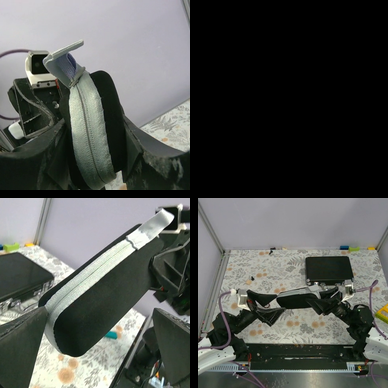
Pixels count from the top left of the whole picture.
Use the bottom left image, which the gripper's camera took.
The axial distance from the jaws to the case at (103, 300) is 0.7 inches.
